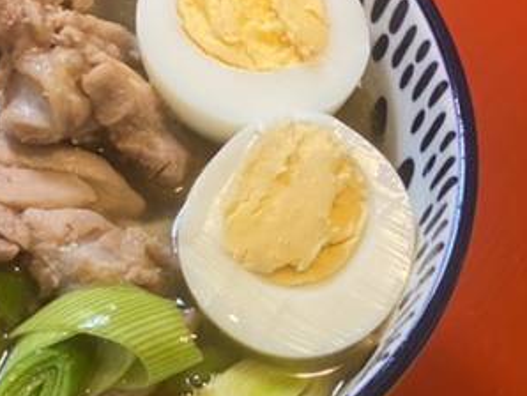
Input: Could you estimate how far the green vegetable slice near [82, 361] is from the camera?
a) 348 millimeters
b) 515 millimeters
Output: a
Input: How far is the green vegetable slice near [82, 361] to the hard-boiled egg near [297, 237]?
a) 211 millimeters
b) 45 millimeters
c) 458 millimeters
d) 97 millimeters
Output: b
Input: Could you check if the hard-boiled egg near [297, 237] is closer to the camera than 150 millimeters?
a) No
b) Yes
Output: a
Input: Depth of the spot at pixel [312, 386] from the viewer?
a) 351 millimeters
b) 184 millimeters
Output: a
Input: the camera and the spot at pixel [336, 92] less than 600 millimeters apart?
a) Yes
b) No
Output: a
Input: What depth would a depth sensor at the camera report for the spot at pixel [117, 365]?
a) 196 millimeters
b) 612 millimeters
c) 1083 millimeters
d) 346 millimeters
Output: d
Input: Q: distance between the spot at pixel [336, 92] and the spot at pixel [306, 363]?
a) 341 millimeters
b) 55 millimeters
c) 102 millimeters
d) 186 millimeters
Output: b
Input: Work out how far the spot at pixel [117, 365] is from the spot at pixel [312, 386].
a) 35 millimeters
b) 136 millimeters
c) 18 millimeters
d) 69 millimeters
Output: a
